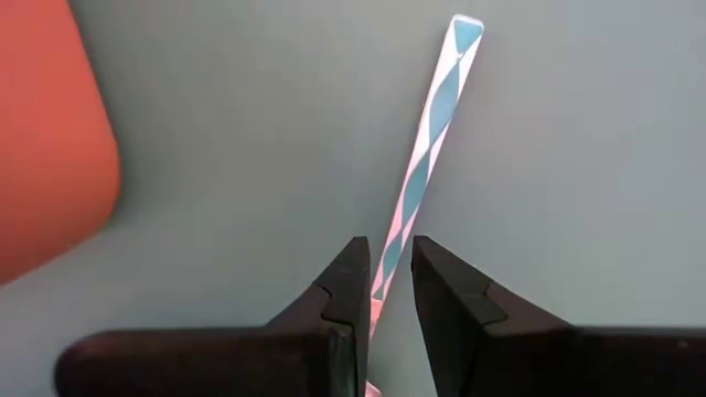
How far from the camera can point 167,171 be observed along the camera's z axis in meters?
0.13

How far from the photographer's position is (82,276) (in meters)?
0.14

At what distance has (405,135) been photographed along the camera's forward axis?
129 mm

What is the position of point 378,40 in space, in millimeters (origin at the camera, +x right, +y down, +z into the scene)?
(10, -56, 126)

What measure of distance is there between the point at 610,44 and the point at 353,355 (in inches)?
5.28

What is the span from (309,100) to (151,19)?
64 mm

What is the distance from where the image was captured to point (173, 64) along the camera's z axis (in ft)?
0.42

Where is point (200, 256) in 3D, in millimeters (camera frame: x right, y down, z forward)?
(-57, 22, 137)

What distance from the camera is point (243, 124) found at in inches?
5.16

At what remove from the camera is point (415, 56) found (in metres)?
0.13

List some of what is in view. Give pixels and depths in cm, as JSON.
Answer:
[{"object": "teal-handled spoon", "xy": [430, 131], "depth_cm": 12.7}]

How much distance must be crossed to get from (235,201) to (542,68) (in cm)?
11.9

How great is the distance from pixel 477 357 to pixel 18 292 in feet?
0.57

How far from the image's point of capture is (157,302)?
14.0 cm

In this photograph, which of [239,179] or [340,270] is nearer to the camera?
[340,270]

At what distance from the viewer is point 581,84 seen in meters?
0.12

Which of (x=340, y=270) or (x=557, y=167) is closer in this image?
(x=340, y=270)
